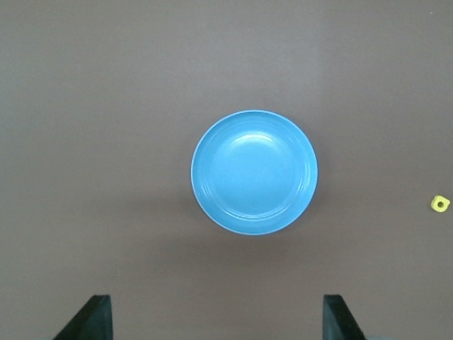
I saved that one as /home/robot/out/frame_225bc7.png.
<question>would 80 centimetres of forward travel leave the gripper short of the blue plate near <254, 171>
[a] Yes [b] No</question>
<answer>[b]</answer>
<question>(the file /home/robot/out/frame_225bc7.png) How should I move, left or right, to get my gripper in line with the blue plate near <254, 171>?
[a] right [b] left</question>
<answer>[a]</answer>
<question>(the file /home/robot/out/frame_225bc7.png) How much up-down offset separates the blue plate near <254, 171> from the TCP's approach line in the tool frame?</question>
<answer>Up 1.8 centimetres</answer>
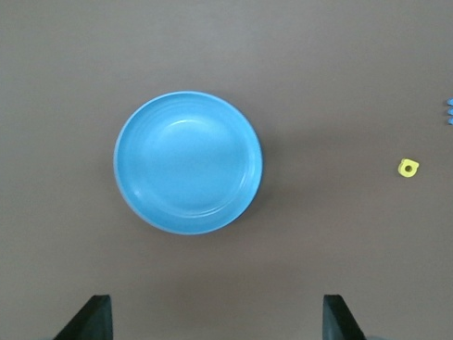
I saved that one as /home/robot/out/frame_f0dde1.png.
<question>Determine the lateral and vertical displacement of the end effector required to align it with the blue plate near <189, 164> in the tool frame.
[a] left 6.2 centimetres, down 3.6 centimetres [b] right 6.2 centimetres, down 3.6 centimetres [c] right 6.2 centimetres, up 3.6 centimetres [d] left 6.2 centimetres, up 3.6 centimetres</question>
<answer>[d]</answer>
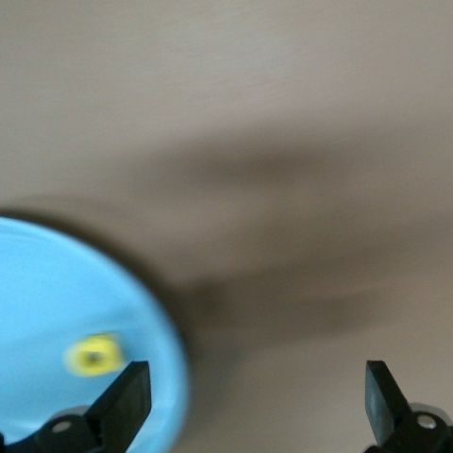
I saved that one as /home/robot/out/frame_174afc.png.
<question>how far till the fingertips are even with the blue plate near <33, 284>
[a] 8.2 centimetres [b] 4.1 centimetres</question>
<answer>[b]</answer>
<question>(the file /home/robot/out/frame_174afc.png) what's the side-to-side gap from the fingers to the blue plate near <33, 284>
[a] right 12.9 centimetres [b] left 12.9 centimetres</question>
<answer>[b]</answer>
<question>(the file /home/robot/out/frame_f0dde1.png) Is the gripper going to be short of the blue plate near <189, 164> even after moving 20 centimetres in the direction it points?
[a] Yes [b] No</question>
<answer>[a]</answer>
